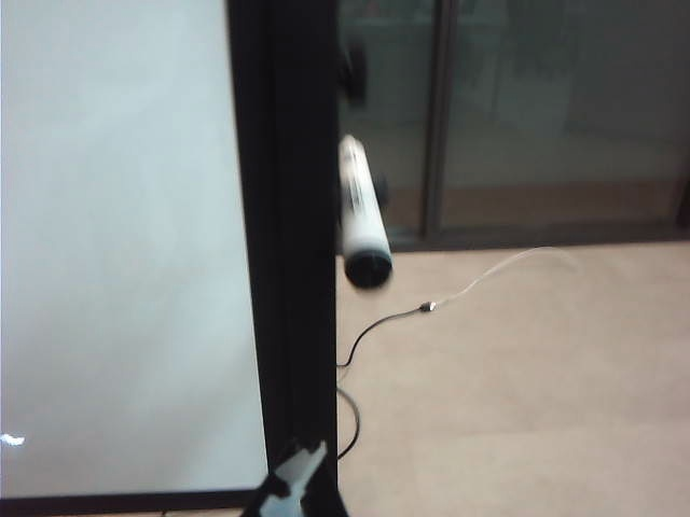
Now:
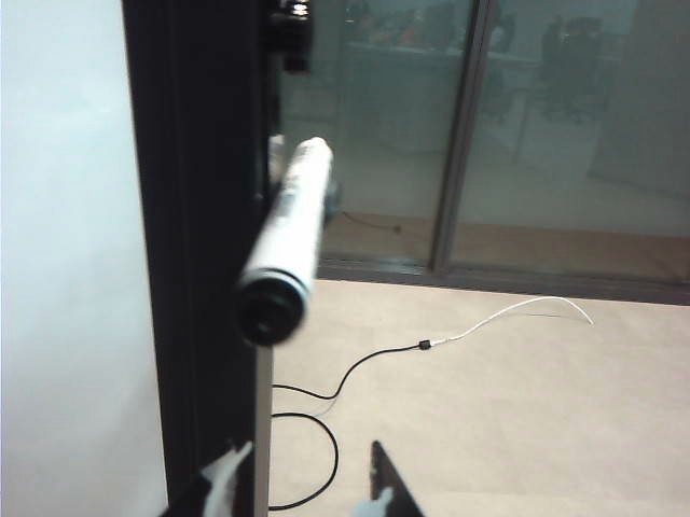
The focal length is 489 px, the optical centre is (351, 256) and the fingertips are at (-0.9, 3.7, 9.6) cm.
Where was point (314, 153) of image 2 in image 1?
[357, 153]
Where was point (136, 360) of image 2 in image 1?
[238, 331]
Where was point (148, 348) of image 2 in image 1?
[247, 320]
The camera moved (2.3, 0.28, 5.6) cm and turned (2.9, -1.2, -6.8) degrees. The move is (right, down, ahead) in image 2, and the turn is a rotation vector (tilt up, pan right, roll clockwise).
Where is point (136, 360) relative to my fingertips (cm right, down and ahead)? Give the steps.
Match in image 1: (238, 331)
Lens distortion: small
With the camera's turn undone = (238, 331) rotated by (-2.9, 1.2, 6.8) degrees = (238, 343)
Shift in x = 238 - 136 = 102 px
Pixels from centre = 238 - 351 = -113 px
Depth = (focal length * move right - pixels from centre * move ahead) / shift = (489 * 2.3 - (-113) * 5.6) / 102 = (1124.7 - (-632.8)) / 102 = 1757.5 / 102 = 17.2 cm
Right of the camera = (x - centre x) * depth / focal length = (136 - 351) * 17.2 / 489 = -7.6 cm
Down from the camera = (y - centre y) * depth / focal length = (360 - 256) * 17.2 / 489 = 3.7 cm
From the fingertips = (right, down, depth) - fingertips = (-7.6, 3.7, 17.2) - (-0.9, 3.7, 9.6) = (-6.7, 0.0, 7.6) cm
Is that point where the fingertips would close? no
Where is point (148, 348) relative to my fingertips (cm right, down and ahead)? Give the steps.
Match in image 1: (247, 320)
Lens distortion: small
With the camera's turn undone = (247, 320) rotated by (-2.9, 1.2, 6.8) degrees = (249, 333)
Shift in x = 249 - 148 = 101 px
Pixels from centre = 249 - 351 = -102 px
Depth = (focal length * move right - pixels from centre * move ahead) / shift = (489 * 2.3 - (-102) * 5.6) / 101 = (1124.7 - (-571.2)) / 101 = 1695.9 / 101 = 16.8 cm
Right of the camera = (x - centre x) * depth / focal length = (148 - 351) * 16.8 / 489 = -7.0 cm
Down from the camera = (y - centre y) * depth / focal length = (348 - 256) * 16.8 / 489 = 3.2 cm
From the fingertips = (right, down, depth) - fingertips = (-7.0, 3.2, 16.8) - (-0.9, 3.7, 9.6) = (-6.1, -0.5, 7.2) cm
Is that point where the fingertips would close? no
